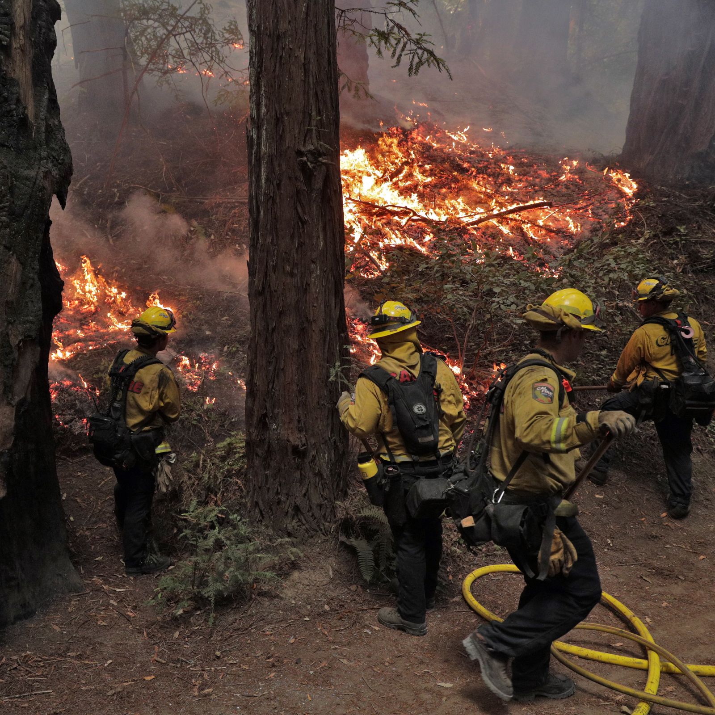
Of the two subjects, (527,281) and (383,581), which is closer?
(383,581)

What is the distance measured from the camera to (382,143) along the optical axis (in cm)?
1266

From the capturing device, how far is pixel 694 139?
39.8 feet

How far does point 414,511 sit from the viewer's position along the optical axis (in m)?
4.14

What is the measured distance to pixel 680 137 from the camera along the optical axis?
12297mm

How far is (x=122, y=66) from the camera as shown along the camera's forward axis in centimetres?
1383

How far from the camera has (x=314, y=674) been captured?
3.91m

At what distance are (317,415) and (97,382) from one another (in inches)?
144

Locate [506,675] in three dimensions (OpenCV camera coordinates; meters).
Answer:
(0.89, 1.90, 3.60)

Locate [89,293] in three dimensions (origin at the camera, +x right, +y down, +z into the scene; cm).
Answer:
(-395, -94, 884)

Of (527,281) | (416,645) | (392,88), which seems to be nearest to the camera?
(416,645)

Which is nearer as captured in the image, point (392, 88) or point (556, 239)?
point (556, 239)

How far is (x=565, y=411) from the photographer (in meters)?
3.48

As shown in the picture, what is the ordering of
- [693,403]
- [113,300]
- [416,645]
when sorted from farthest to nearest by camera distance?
[113,300] > [693,403] > [416,645]

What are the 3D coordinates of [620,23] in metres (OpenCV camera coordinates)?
(16.03, -20.37, 36.66)

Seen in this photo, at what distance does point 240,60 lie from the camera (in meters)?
21.5

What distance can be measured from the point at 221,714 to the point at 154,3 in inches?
573

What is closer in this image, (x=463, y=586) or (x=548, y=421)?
(x=548, y=421)

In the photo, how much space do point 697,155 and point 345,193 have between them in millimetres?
7301

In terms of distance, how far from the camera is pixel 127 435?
5.24 m

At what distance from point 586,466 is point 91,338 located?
690cm

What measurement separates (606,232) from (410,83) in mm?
13742

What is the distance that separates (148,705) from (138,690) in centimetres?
18
